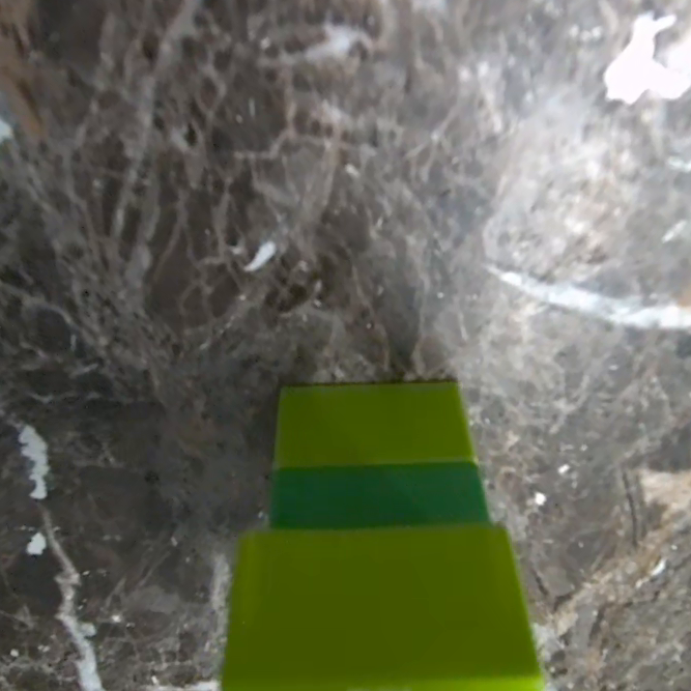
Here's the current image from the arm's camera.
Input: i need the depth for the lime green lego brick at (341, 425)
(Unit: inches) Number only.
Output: 4.5
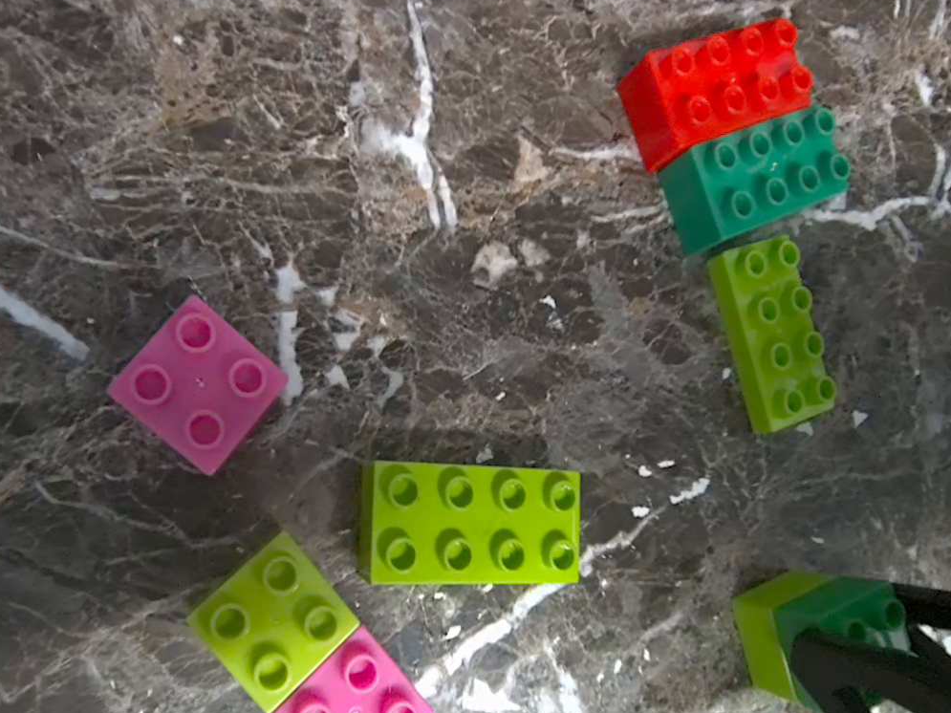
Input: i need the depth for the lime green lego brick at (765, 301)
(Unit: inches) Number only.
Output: 9.1
